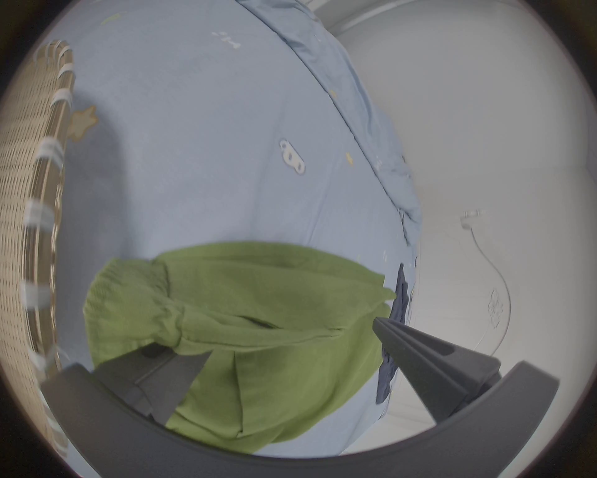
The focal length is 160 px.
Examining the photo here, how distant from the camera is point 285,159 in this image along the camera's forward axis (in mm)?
195

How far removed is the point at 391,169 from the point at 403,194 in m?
0.164

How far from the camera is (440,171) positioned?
118.1 centimetres

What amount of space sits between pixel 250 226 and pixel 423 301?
1.149 meters

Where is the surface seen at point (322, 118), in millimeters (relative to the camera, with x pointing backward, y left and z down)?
(-271, -47, -240)

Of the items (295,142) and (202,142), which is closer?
(202,142)

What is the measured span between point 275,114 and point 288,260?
0.638 feet

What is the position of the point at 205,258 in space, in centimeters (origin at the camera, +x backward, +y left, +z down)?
(-11.4, 7.2, 1.5)

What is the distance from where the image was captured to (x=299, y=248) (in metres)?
0.180

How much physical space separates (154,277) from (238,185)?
0.108 m

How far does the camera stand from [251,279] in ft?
0.420

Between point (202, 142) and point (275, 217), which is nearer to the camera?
point (202, 142)

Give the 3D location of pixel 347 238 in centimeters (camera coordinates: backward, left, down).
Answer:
(-28.9, -8.9, -0.1)

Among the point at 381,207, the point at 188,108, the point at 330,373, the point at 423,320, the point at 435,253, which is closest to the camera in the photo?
the point at 188,108

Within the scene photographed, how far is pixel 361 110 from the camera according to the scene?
36.6cm

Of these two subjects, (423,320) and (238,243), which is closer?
(238,243)

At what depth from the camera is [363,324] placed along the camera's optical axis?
0.849 feet

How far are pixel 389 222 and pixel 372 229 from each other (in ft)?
0.647

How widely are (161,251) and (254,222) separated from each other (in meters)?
0.087

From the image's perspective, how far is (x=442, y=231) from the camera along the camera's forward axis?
965mm

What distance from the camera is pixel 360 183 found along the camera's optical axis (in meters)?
0.362

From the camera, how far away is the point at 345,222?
292 millimetres

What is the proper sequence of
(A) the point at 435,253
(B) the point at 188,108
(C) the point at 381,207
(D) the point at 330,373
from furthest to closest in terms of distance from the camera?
(A) the point at 435,253, (C) the point at 381,207, (D) the point at 330,373, (B) the point at 188,108
